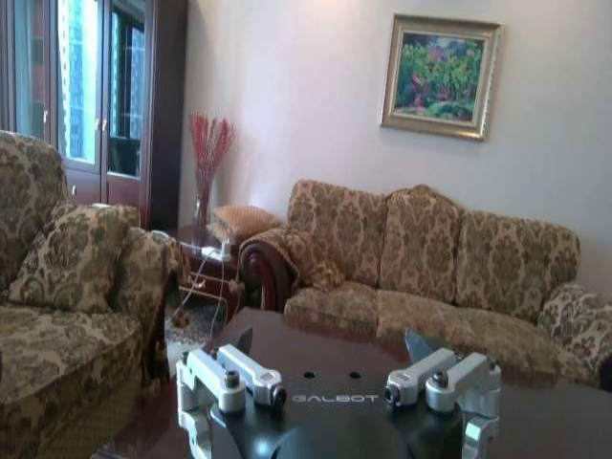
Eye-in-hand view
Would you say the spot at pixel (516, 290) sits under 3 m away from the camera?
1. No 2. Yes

2

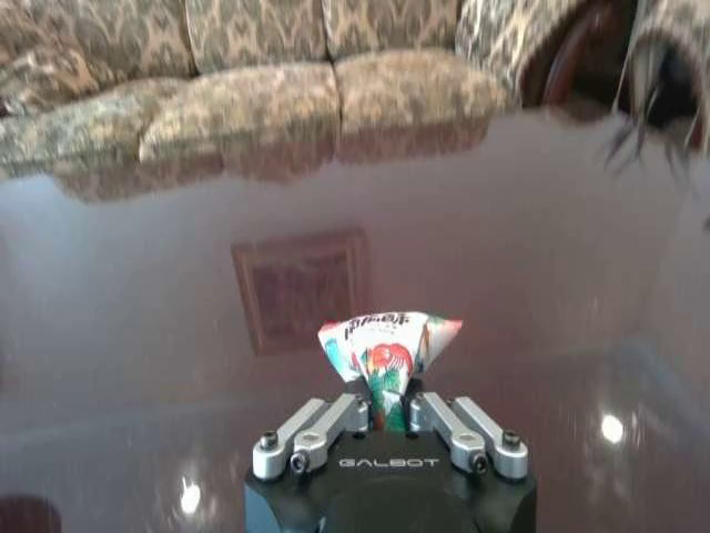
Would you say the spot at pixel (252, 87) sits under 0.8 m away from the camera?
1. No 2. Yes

1

